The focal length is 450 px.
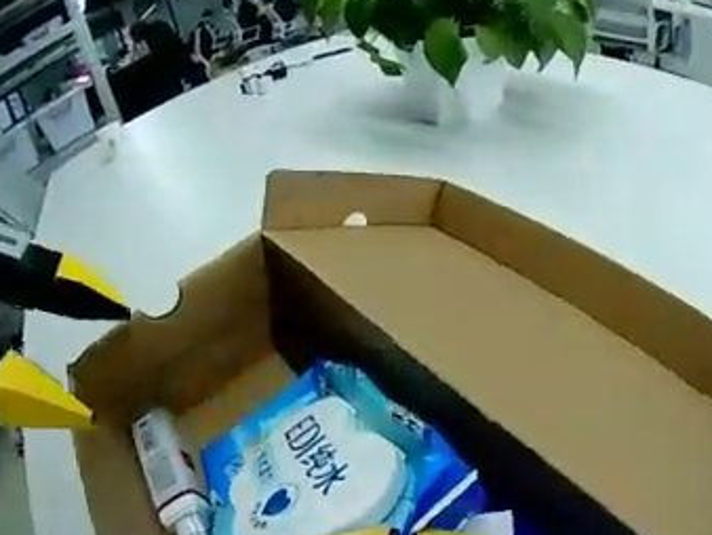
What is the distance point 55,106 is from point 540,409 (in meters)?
2.302

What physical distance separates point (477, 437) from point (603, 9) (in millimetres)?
3325

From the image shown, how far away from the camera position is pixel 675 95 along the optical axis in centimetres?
58.8

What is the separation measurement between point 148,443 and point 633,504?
0.845ft

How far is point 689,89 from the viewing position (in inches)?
24.18

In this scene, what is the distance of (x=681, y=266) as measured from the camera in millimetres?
289

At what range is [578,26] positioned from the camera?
0.428 m

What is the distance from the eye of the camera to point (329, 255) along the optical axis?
0.255 metres

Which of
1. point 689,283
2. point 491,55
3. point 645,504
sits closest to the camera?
point 645,504

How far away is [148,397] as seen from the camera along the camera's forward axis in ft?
0.868

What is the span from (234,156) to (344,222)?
1.435 ft

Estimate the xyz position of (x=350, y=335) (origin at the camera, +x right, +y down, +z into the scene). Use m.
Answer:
(-0.003, 0.033, 0.216)

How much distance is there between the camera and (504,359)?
0.179 m

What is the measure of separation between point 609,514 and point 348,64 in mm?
1121

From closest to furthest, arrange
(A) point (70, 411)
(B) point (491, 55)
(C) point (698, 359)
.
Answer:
(A) point (70, 411)
(C) point (698, 359)
(B) point (491, 55)

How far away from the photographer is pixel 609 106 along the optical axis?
0.568 meters

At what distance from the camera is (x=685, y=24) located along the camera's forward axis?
82.55 inches

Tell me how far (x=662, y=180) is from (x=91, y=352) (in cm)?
53.1

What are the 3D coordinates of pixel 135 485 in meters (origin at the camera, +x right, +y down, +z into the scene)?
(-0.129, 0.117, 0.208)

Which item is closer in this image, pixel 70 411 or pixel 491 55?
pixel 70 411

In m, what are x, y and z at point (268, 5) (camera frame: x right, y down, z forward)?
(-1.272, -3.657, 5.301)

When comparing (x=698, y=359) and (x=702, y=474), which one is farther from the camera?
(x=698, y=359)

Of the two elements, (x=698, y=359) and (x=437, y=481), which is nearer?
(x=437, y=481)
